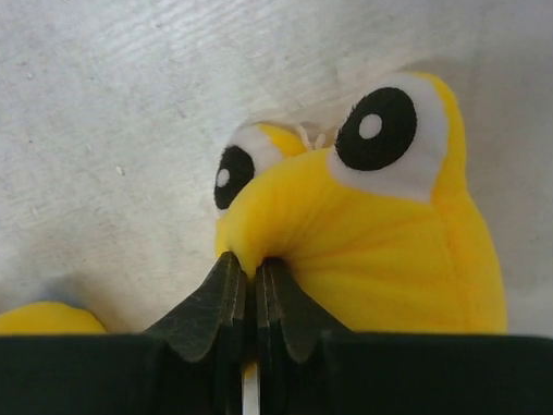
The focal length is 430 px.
Comparing how far the surface at column 308, row 226 and the surface at column 72, row 231 are from the camera, the farther is the surface at column 72, row 231.
Seen from the camera, the surface at column 265, row 167 lies at a depth of 5.6 in.
From the look of it, the surface at column 498, row 217 is 6.4 in from the camera.
Taking depth into account, the surface at column 308, row 226 and the surface at column 498, row 217 are 3.0 in apart.
The surface at column 357, row 7 appears at a camera distance of 5.4 in.
The camera sees the surface at column 69, row 35 at a depth of 6.1 in.
The z-distance from the camera to the surface at column 310, row 64 is 5.8 in.
